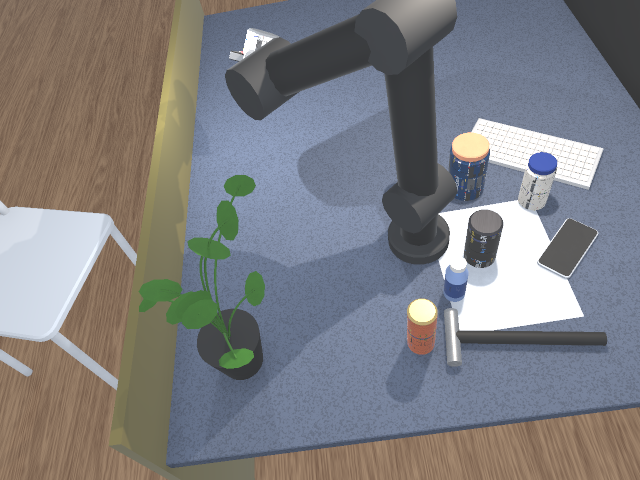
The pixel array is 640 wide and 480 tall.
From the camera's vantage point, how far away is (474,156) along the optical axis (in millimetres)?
1088

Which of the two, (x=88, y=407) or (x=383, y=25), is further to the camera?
(x=88, y=407)

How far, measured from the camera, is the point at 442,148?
1.311m

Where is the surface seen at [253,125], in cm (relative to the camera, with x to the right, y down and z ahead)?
(-18.8, -32.4, 146.5)

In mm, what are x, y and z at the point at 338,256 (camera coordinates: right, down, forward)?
(42, 37, 1163)

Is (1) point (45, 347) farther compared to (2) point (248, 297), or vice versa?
(1) point (45, 347)

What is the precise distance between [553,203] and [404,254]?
36.8 centimetres

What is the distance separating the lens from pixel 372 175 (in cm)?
129.1

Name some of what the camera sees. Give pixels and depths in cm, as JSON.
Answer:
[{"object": "can", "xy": [421, 326], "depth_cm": 90.0}, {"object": "phone", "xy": [567, 248], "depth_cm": 108.3}]

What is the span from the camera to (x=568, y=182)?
1.184 meters

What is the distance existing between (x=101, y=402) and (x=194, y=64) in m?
1.170

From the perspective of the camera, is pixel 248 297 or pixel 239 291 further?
pixel 239 291

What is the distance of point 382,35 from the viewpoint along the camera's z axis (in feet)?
2.388

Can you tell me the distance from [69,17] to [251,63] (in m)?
3.162

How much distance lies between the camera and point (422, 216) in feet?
3.216

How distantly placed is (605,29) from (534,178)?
2.060 feet

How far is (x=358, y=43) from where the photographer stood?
76.8 centimetres

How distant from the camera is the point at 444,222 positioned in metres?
1.133
